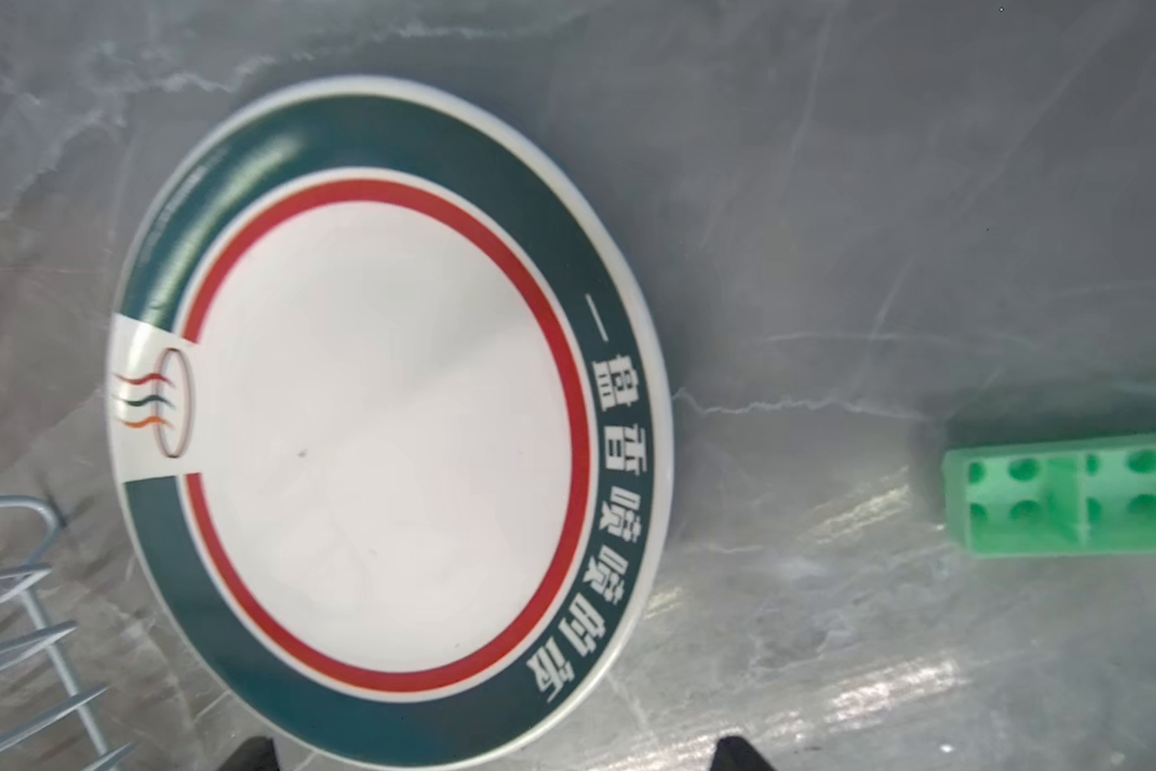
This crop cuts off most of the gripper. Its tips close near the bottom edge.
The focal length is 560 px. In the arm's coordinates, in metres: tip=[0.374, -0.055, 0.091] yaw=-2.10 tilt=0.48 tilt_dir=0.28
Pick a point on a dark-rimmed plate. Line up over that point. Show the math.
Dark-rimmed plate: pixel (389, 428)
Where the gripper would land: (573, 619)
Offset right in the image ~ -0.059 m
Offset up in the image ~ 0.044 m
Image right, in the arm's axes = (cos(yaw), sin(yaw)) = (cos(-2.10), sin(-2.10)) = (-0.505, -0.863)
Image up, in the arm's axes = (-sin(yaw), cos(yaw)) = (0.863, -0.505)
Move = offset right * image right + offset up * image up = -0.059 * (-0.505, -0.863) + 0.044 * (0.863, -0.505) = (0.068, 0.029) m
New position = tip + move = (0.374, -0.055) + (0.068, 0.029) = (0.442, -0.026) m
Distance to move = sqrt(0.068**2 + 0.029**2) = 0.074 m
Lined up to begin with (within 0.02 m)? 0.074 >= 0.02, so no
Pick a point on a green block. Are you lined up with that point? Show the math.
Green block: pixel (1143, 501)
Where the gripper would land: (573, 619)
Offset right in the image ~ 0.113 m
Offset up in the image ~ 0.037 m
Image right, in the arm's axes = (cos(yaw), sin(yaw)) = (cos(-2.10), sin(-2.10)) = (-0.505, -0.863)
Image up, in the arm's axes = (-sin(yaw), cos(yaw)) = (0.863, -0.505)
Move = offset right * image right + offset up * image up = 0.113 * (-0.505, -0.863) + 0.037 * (0.863, -0.505) = (-0.025, -0.116) m
New position = tip + move = (0.374, -0.055) + (-0.025, -0.116) = (0.349, -0.171) m
Distance to move = sqrt((-0.025)**2 + (-0.116)**2) = 0.119 m
Lined up (within 0.02 m)? 0.119 >= 0.02, so no
